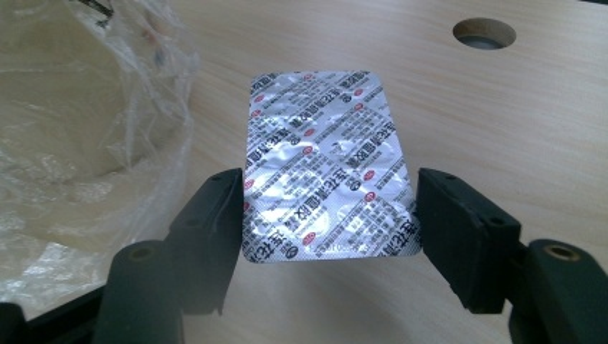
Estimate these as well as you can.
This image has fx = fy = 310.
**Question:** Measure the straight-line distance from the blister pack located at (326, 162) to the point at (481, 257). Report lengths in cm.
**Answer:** Approx. 5 cm

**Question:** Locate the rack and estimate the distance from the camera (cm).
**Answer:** No rack in this image

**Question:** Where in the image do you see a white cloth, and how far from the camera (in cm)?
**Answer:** White cloth not found

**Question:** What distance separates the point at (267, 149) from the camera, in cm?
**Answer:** Approx. 10 cm

